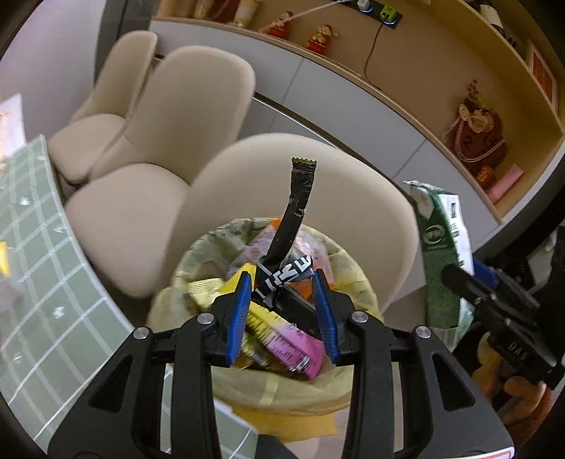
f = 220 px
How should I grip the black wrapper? Pinch it gently across its narrow width.
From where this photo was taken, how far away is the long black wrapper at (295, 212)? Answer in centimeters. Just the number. 12.6
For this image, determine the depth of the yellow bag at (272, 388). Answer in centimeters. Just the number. 12.7
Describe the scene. Black gripper fingers with blue tips are over a bin lined with a yellowish plastic bag, which holds colourful wrappers. A long black wrapper is between the fingers, and another gripper on the right is by a green and white package. Beige chairs, a table with a green checked surface and a wooden shelf with small decorations are around them.
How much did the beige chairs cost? The photo can't tell me what the chairs cost.
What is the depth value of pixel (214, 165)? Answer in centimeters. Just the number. 23.5
